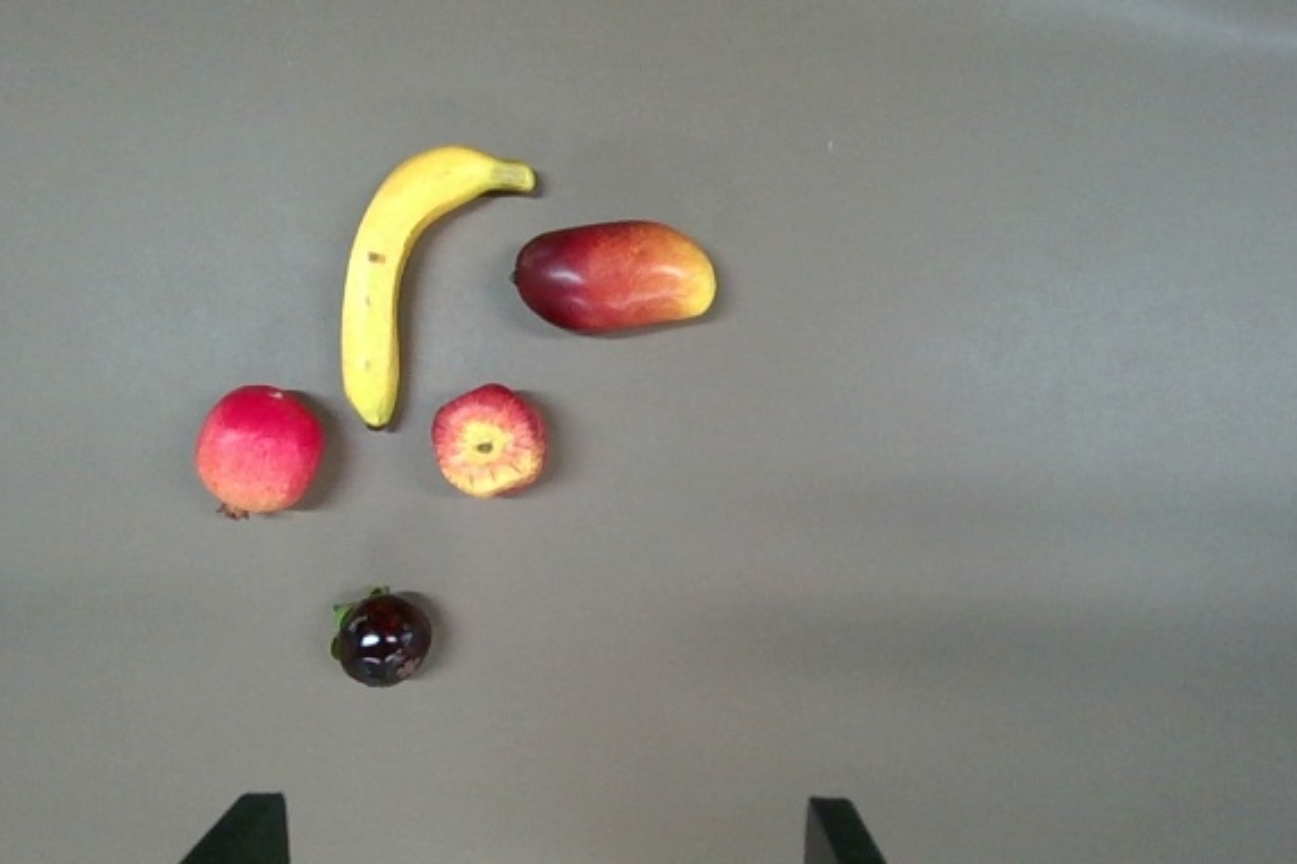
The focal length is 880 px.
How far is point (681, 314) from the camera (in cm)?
54.1
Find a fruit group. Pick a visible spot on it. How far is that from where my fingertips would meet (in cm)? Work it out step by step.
Where the fingertips would meet: pixel (546, 843), depth ≈ 16.4 cm
Fruit group: pixel (611, 275), depth ≈ 52.2 cm
Forward = object depth - fingertip depth = 52.2 - 16.4 = 35.8 cm
Right of the fingertips ≈ 1.6 cm
Down from the fingertips ≈ -20.2 cm
Straight-line distance = sqrt(forward^2 + right^2 + down^2) = sqrt(35.8^2 + 1.6^2 + (-20.2)^2) = 41.1 cm
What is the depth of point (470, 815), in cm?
62.0
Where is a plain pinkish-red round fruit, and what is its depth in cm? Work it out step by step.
Location: (259, 445)
Opposite edges: (236, 518), (278, 391)
Apparent size = sqrt((278 - 236)^2 + (518 - 391)^2) = 134 px
Physical size ≈ 8.5 cm
Depth = focal length * physical size / apparent size = 880 * 8.5 / 134 = 55.8 cm
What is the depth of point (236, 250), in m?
0.577
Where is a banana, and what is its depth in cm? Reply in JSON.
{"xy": [445, 178], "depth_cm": 53.9}
